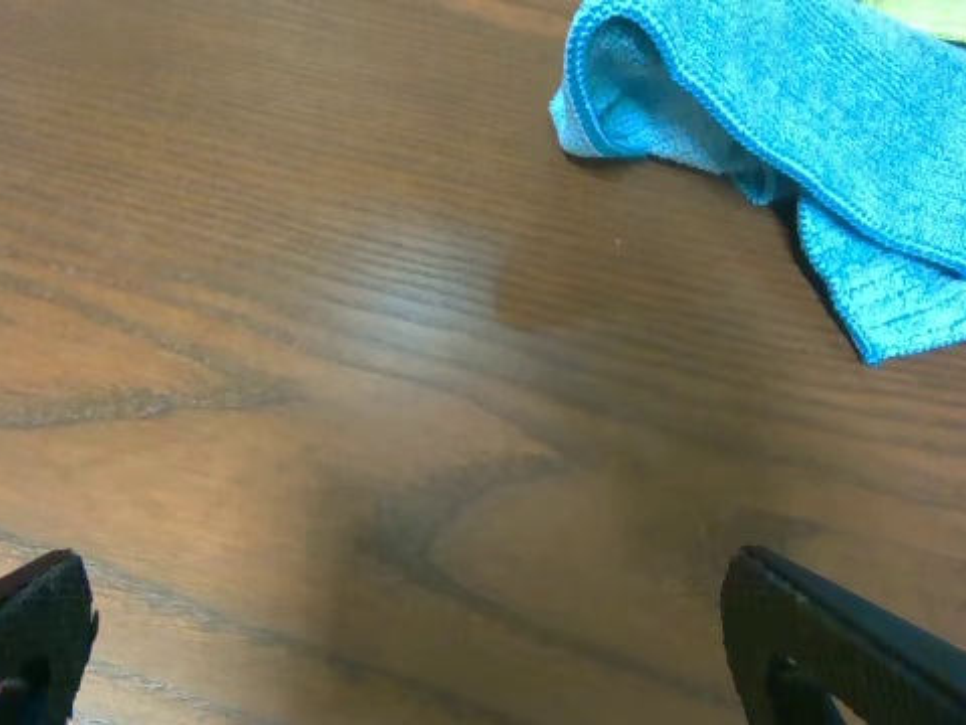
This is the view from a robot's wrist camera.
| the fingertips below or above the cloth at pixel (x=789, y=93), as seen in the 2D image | below |
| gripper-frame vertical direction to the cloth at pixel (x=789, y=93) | up |
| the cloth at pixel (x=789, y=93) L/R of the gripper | right |
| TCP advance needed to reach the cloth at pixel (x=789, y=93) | 141 mm |
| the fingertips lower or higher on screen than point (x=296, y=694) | higher |
